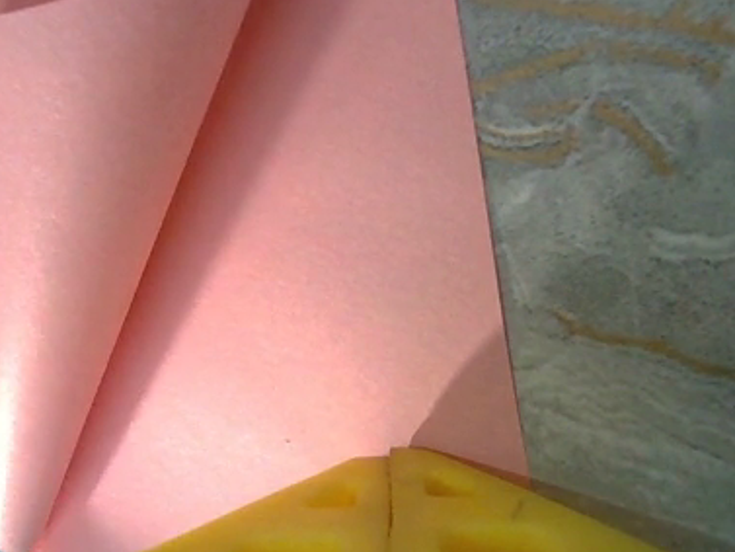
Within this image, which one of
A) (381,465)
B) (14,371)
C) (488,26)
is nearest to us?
(488,26)

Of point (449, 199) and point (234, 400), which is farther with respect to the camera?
point (234, 400)

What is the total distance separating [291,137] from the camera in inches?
3.24

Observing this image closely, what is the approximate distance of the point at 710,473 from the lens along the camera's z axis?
0.074 meters

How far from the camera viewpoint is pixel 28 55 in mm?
97

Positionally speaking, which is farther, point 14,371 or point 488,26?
point 14,371

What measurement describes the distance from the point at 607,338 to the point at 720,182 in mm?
19

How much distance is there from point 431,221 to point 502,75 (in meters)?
0.017

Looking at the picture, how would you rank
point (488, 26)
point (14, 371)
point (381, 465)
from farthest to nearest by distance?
point (14, 371) → point (381, 465) → point (488, 26)

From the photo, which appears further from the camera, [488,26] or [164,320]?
[164,320]

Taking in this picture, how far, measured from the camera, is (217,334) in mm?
102

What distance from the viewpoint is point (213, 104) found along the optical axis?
86 mm

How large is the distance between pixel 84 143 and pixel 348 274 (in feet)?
0.124

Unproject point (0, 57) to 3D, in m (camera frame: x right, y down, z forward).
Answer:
(-0.049, -0.029, 0.099)

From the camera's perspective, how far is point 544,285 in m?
0.075

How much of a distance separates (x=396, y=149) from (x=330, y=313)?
23mm

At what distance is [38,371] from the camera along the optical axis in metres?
0.114

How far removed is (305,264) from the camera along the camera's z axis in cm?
8.9

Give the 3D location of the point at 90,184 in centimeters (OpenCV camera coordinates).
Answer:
(-3.5, -1.2, 9.5)

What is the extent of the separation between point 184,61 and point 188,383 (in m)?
0.048

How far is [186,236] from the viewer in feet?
0.318

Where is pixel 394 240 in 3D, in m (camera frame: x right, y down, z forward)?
(0.003, -0.004, 0.081)

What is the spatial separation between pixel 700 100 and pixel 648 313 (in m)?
0.020
